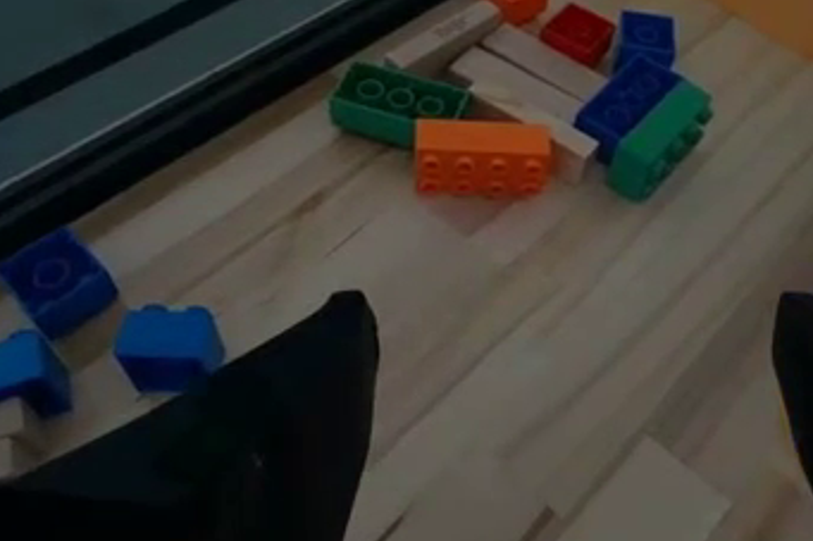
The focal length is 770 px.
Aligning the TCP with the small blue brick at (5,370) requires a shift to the left.
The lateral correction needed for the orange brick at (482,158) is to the left.
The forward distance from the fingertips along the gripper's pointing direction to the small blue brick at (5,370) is 139 mm.
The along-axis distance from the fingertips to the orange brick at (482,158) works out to 254 mm.
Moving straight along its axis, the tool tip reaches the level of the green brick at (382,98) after 292 mm.
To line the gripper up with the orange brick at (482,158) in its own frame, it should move 28 mm to the left and 50 mm down.
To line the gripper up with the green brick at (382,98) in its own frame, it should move 80 mm to the left and 29 mm down.
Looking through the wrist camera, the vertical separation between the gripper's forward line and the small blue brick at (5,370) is 94 mm down.
